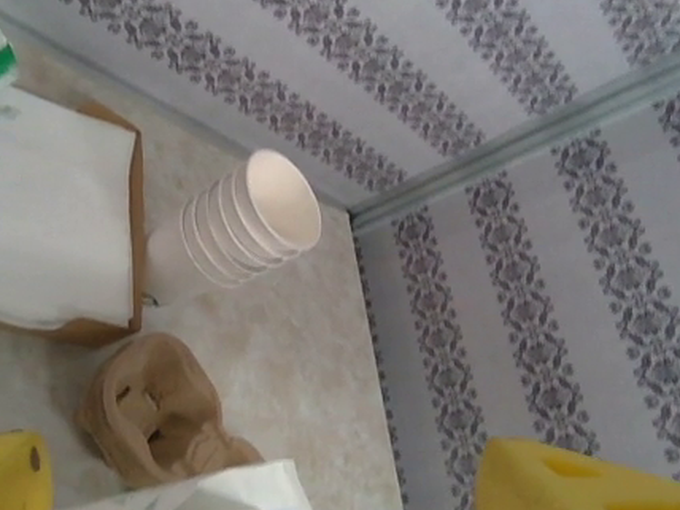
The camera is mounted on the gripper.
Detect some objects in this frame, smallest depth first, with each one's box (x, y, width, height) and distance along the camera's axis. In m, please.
1. white paper cup: [214, 173, 83, 92]; 0.482 m
2. white paper cup: [195, 186, 77, 89]; 0.497 m
3. white paper cup: [183, 194, 73, 90]; 0.507 m
4. white paper cup: [234, 149, 87, 107]; 0.523 m

